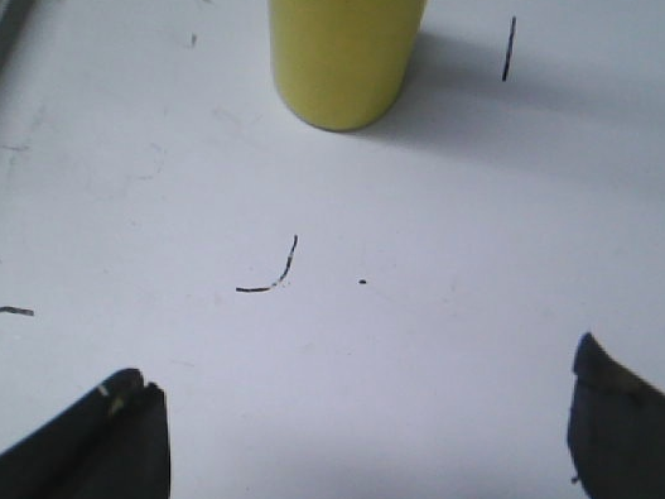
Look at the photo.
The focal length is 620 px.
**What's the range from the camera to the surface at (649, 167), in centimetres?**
I'd say 31.1 cm.

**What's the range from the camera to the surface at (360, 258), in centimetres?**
I'd say 28.7 cm.

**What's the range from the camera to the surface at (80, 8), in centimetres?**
I'd say 30.9 cm.

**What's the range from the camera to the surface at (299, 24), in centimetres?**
I'd say 24.3 cm.

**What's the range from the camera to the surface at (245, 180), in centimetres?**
I'd say 29.3 cm.

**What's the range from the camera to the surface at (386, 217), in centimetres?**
I'd say 29.3 cm.

